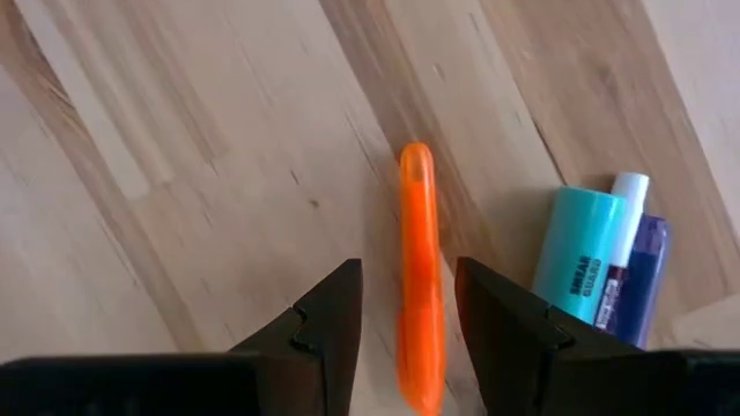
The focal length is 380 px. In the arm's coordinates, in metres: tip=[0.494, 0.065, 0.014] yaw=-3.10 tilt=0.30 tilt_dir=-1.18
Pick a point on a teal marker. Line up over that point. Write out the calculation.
Teal marker: pixel (581, 260)
Spot straight below the gripper: (413, 265)
Offset right in the picture: about 0.047 m
Offset up in the picture: about 0.004 m
Picture right, in the arm's axes = (cos(yaw), sin(yaw)) = (cos(-3.10), sin(-3.10)) = (-0.999, -0.042)
Picture up, in the arm's axes = (-sin(yaw), cos(yaw)) = (0.042, -0.999)
Move = offset right * picture right + offset up * picture up = 0.047 * (-0.999, -0.042) + 0.004 * (0.042, -0.999) = (-0.047, -0.006) m
Target = tip + move = (0.494, 0.065) + (-0.047, -0.006) = (0.447, 0.059) m
Length of the move = sqrt((-0.047)^2 + (-0.006)^2) = 0.047 m
Already lined up (within 0.02 m)? 0.047 >= 0.02, so no
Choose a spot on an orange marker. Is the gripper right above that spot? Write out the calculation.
Orange marker: pixel (419, 277)
Spot straight below the gripper: (413, 265)
Offset right in the picture: about 0.002 m
Offset up in the picture: about -0.004 m
Picture right, in the arm's axes = (cos(yaw), sin(yaw)) = (cos(-3.10), sin(-3.10)) = (-0.999, -0.042)
Picture up, in the arm's axes = (-sin(yaw), cos(yaw)) = (0.042, -0.999)
Move = offset right * picture right + offset up * picture up = 0.002 * (-0.999, -0.042) + (-0.004) * (0.042, -0.999) = (-0.002, 0.004) m
Target = tip + move = (0.494, 0.065) + (-0.002, 0.004) = (0.492, 0.069) m
Length of the move = sqrt((-0.002)^2 + 0.004^2) = 0.004 m
Lined up (within 0.02 m)? 0.004 < 0.02, so yes
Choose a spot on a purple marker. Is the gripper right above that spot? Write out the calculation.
Purple marker: pixel (642, 272)
Spot straight below the gripper: (413, 265)
Offset right in the picture: about 0.070 m
Offset up in the picture: about -0.002 m
Picture right, in the arm's axes = (cos(yaw), sin(yaw)) = (cos(-3.10), sin(-3.10)) = (-0.999, -0.042)
Picture up, in the arm's axes = (-sin(yaw), cos(yaw)) = (0.042, -0.999)
Move = offset right * picture right + offset up * picture up = 0.070 * (-0.999, -0.042) + (-0.002) * (0.042, -0.999) = (-0.070, -0.001) m
Target = tip + move = (0.494, 0.065) + (-0.070, -0.001) = (0.424, 0.064) m
Length of the move = sqrt((-0.070)^2 + (-0.001)^2) = 0.070 m
Lined up (within 0.02 m)? 0.070 >= 0.02, so no
